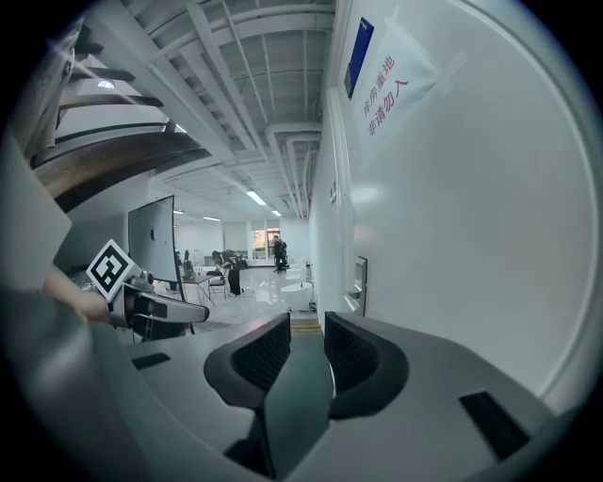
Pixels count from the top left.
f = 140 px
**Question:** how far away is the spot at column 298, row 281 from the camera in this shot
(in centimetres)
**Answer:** About 375.2 centimetres

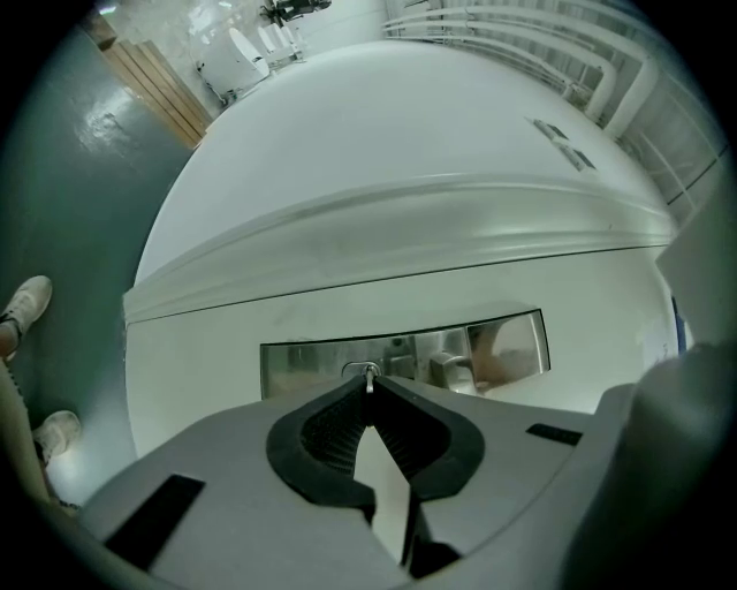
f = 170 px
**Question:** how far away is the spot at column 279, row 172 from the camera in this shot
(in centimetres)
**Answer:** About 25.8 centimetres

